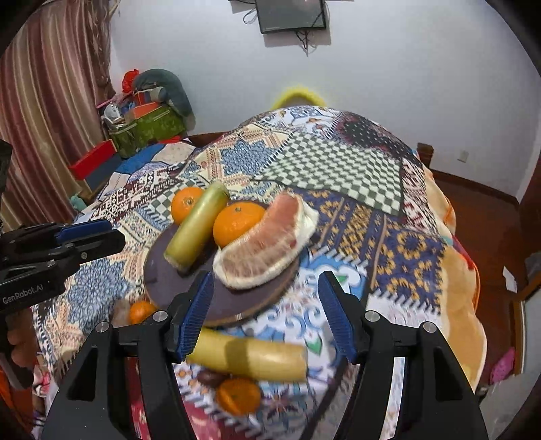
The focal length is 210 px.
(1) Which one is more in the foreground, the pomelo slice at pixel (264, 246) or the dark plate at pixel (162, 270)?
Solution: The pomelo slice.
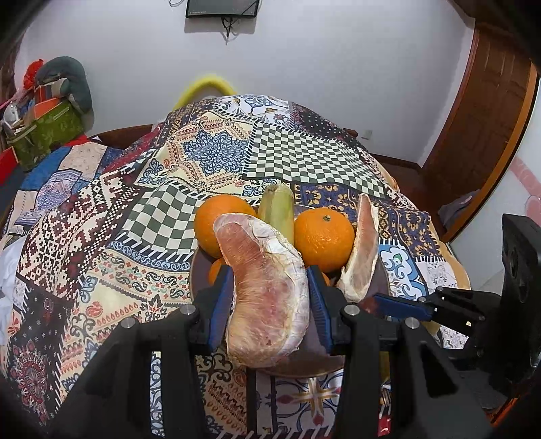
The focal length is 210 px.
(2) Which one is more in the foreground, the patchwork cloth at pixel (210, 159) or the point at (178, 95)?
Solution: The patchwork cloth at pixel (210, 159).
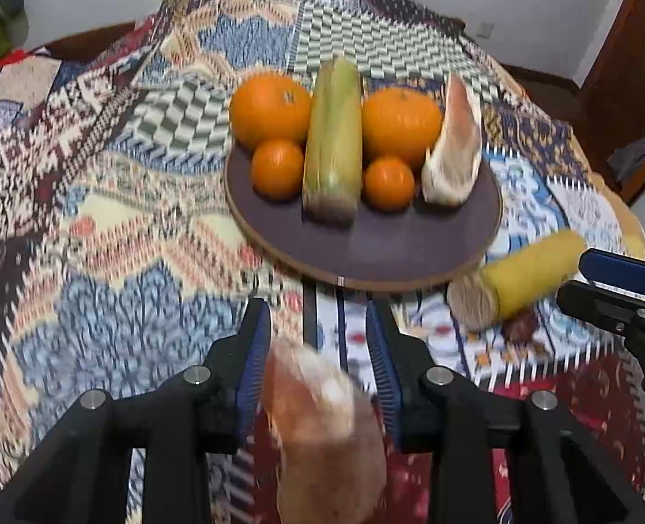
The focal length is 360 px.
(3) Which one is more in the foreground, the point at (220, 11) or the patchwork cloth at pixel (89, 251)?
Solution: The patchwork cloth at pixel (89, 251).
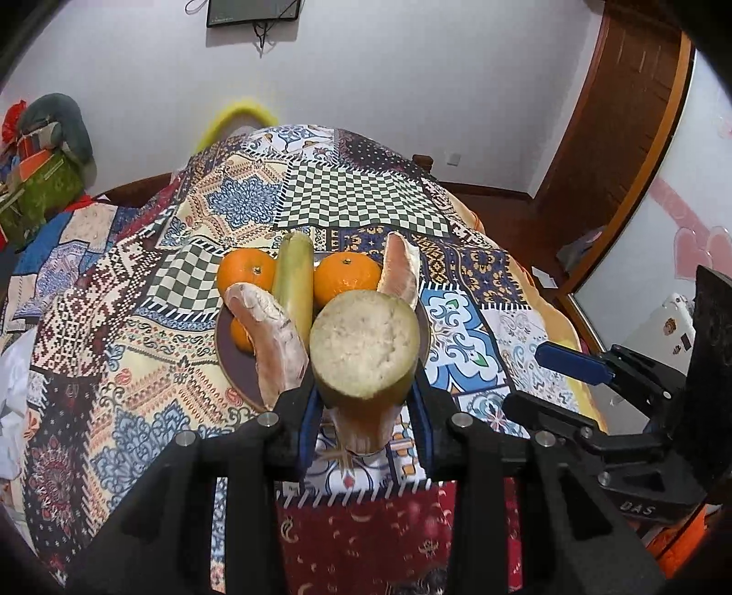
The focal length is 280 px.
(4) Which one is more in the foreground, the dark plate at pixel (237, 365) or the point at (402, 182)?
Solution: The dark plate at pixel (237, 365).
